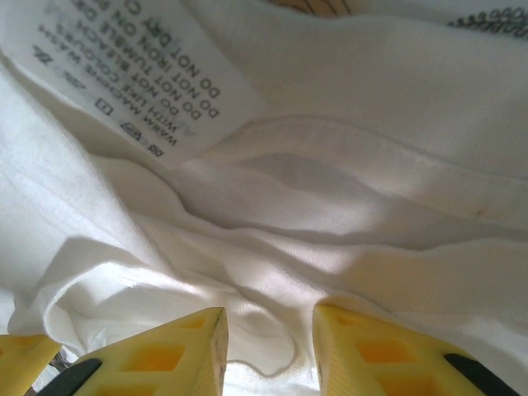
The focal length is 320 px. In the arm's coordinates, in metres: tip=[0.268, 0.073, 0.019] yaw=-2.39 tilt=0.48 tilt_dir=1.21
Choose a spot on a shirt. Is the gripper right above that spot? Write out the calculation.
Shirt: at (330, 207)
Going straight down, the gripper lands at: (270, 319)
Offset right in the picture ≈ 0.011 m
Offset up in the picture ≈ 0.039 m
Picture right, in the arm's axes = (cos(yaw), sin(yaw)) = (cos(-2.39), sin(-2.39)) = (-0.731, -0.683)
Picture up, in the arm's axes = (-sin(yaw), cos(yaw)) = (0.683, -0.731)
Move = offset right × picture right + offset up × picture up = 0.011 × (-0.731, -0.683) + 0.039 × (0.683, -0.731) = (0.019, -0.036) m
Goal = tip + move = (0.268, 0.073) + (0.019, -0.036) = (0.287, 0.037) m
Length of the move = √(0.019² + (-0.036)²) = 0.041 m
Lined up (within 0.02 m)? 0.041 ≥ 0.02, so no
